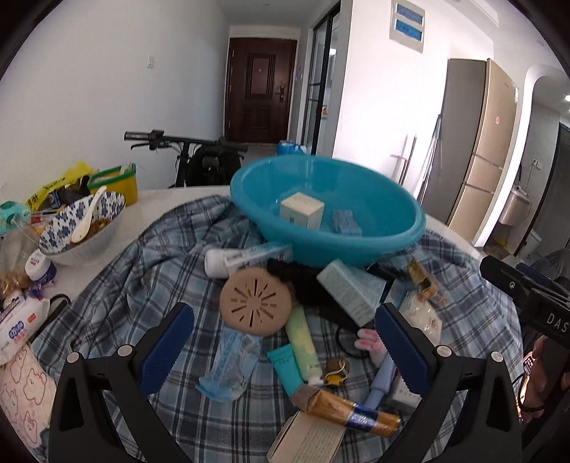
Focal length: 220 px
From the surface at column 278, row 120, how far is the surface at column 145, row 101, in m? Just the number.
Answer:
3.3
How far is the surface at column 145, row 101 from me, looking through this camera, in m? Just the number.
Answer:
0.9
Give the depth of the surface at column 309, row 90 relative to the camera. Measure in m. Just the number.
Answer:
2.5
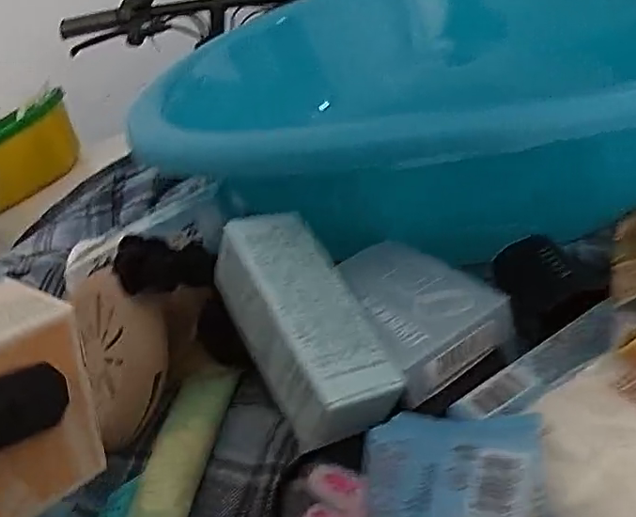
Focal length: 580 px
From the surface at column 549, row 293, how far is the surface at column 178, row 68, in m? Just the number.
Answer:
0.3
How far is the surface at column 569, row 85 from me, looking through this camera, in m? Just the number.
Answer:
0.4
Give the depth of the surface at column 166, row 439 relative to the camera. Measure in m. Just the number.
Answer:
0.2
